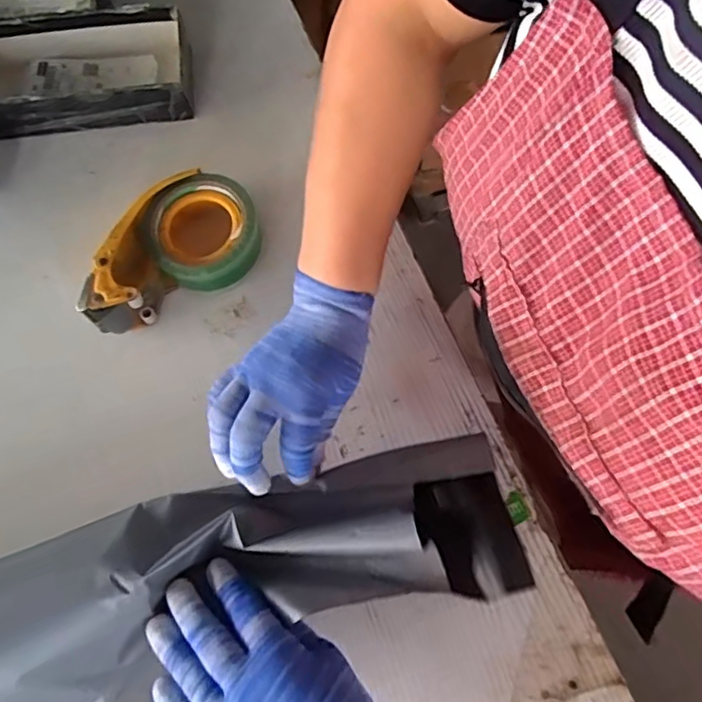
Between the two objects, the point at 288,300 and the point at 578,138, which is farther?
the point at 288,300

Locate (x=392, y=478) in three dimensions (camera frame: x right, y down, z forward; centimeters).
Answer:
(3.0, 9.0, 45.1)

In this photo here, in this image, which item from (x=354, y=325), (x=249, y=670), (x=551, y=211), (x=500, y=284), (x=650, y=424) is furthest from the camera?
(x=354, y=325)

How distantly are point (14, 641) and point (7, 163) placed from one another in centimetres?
40.7

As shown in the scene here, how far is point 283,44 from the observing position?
0.61 metres

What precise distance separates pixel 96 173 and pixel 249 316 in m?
0.22

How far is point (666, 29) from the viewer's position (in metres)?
0.19

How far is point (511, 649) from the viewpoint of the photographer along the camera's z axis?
1.498 ft

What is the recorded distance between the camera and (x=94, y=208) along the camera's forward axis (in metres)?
0.54

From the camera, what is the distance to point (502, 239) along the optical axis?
0.27 m

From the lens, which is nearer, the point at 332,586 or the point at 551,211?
the point at 551,211

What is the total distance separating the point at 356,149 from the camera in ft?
1.25

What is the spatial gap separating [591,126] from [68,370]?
485 millimetres

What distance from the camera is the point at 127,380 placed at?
0.55 metres

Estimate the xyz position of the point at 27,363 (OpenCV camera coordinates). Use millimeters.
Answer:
(-292, 8, 528)

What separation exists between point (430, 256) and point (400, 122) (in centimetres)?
76.5

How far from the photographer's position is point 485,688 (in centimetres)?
44.8

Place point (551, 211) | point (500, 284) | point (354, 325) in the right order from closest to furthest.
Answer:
point (551, 211) → point (500, 284) → point (354, 325)

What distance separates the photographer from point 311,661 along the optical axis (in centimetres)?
38.6

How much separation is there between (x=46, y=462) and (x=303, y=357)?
0.952 feet

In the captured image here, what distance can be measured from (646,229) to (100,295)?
0.39 metres

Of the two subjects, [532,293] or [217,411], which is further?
[217,411]

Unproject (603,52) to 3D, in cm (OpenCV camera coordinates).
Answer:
(9.3, -11.1, 20.6)
